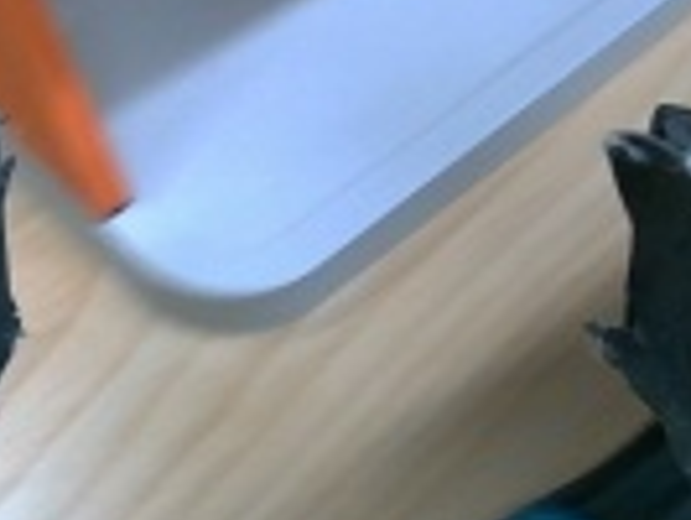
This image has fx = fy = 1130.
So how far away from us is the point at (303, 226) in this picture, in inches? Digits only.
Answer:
7.8
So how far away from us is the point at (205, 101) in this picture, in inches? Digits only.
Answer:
8.4
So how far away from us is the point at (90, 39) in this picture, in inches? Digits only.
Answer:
8.7
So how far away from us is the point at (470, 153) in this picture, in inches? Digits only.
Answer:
8.4
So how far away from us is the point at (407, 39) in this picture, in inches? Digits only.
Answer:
9.1
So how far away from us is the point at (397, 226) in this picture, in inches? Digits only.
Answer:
8.1
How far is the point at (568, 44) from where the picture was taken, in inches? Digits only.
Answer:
9.2
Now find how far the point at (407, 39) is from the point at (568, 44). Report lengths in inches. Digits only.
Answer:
1.3
